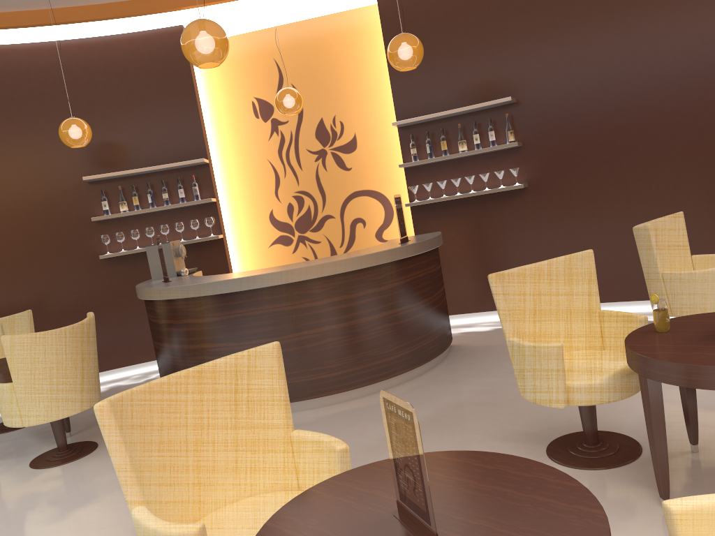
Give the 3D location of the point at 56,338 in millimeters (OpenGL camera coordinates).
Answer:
(-2092, -493, -4310)

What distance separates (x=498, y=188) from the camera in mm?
6378

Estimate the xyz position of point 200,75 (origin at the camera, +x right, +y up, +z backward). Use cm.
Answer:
(-197, 243, -779)

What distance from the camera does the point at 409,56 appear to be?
193 inches

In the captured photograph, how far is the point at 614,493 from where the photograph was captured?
2.81 meters

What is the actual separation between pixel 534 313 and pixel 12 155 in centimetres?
588

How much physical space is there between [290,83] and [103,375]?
4134mm

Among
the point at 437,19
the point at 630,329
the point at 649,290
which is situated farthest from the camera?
the point at 437,19

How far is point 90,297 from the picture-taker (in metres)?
6.99

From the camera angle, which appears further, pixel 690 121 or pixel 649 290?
pixel 690 121

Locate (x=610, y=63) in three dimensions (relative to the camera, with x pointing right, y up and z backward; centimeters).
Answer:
(238, 192, -583)

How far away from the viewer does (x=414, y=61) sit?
16.2 feet

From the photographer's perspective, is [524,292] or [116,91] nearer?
[524,292]

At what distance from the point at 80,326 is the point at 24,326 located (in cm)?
201

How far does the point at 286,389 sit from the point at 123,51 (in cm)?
587

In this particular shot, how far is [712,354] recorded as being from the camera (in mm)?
2411

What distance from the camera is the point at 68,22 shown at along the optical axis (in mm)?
6458

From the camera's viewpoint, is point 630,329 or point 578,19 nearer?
point 630,329

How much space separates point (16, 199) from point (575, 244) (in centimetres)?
594

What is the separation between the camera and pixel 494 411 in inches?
160

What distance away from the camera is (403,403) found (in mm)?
1443

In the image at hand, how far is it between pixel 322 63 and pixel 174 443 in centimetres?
619

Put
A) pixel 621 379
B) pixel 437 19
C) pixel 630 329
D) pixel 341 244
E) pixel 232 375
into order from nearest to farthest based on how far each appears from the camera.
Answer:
pixel 232 375
pixel 621 379
pixel 630 329
pixel 437 19
pixel 341 244
